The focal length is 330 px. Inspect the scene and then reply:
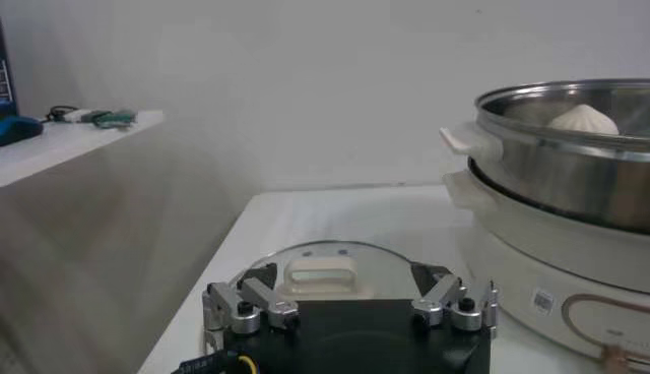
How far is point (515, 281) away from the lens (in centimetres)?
33.8

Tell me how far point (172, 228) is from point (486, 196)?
0.724 m

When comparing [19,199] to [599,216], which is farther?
[19,199]

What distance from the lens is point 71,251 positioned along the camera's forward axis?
86.9 centimetres

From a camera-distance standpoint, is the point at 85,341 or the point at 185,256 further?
the point at 85,341

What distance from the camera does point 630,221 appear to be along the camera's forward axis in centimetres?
24.6

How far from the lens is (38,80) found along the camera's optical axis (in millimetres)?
699

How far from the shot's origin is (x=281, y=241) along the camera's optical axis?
0.556 m

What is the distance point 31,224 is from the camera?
0.845 meters

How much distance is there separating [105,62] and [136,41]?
0.086 meters

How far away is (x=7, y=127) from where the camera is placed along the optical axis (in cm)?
42.4

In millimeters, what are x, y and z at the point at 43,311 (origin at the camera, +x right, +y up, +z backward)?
(-835, -354, -967)

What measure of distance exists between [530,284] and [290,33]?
553mm

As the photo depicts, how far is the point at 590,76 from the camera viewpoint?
0.600 m

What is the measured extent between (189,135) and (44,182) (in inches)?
15.96

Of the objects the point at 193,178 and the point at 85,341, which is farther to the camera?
the point at 85,341

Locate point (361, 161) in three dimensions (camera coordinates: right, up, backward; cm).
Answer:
(6.9, 6.1, -70.2)
